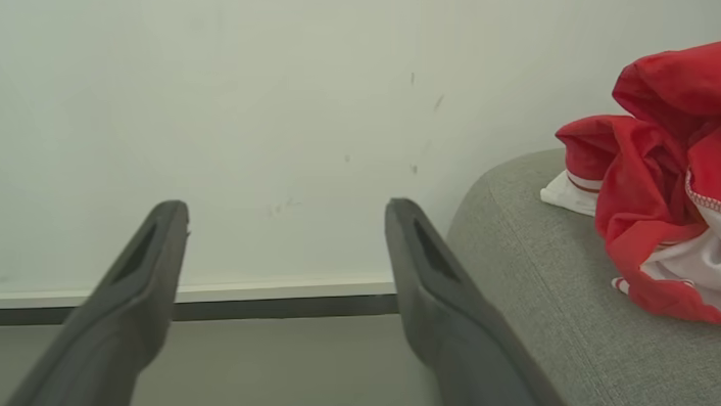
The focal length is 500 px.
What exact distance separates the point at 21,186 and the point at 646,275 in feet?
2.548

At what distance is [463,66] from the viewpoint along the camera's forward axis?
62.5cm

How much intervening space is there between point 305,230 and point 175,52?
305 mm

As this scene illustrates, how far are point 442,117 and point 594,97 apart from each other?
0.187 metres

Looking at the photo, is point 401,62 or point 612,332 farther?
point 401,62

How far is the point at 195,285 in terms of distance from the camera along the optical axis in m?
0.776

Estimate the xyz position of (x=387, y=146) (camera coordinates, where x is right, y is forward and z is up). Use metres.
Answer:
(0.035, 0.672, 0.077)

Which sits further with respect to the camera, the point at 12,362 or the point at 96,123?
the point at 12,362

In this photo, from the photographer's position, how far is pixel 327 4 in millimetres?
587

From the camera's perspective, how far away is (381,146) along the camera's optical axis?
2.204 ft

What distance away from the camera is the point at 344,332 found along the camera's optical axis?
77.4 centimetres

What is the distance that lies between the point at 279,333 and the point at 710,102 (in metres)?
0.639

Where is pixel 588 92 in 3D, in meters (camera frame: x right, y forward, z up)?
(0.282, 0.644, 0.138)

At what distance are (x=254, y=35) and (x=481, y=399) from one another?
59.9 centimetres

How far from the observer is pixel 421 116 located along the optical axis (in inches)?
25.75

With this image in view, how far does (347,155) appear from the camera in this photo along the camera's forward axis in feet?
2.223

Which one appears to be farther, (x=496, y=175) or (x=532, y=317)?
(x=496, y=175)

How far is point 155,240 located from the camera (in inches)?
3.71

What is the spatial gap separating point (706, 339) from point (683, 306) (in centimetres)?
2.4

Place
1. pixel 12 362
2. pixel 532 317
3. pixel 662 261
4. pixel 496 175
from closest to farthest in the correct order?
pixel 662 261 < pixel 532 317 < pixel 496 175 < pixel 12 362

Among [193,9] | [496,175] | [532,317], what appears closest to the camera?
[532,317]

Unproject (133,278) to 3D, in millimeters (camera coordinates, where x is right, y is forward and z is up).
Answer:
(-41, 86, -14)

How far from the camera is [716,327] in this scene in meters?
0.300
